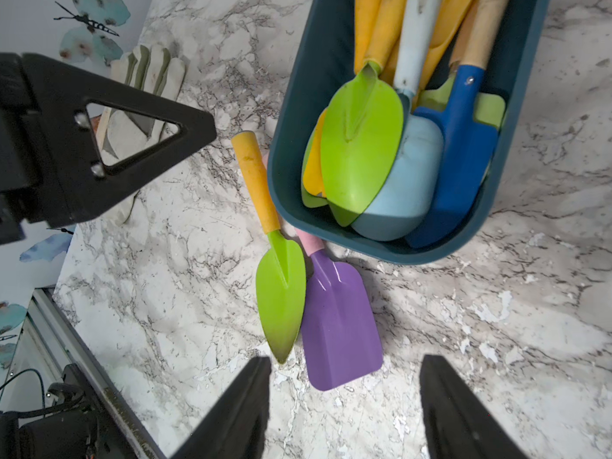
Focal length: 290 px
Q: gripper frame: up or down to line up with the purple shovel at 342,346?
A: Go down.
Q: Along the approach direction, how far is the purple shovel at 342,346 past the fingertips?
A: The purple shovel at 342,346: 4.1 in.
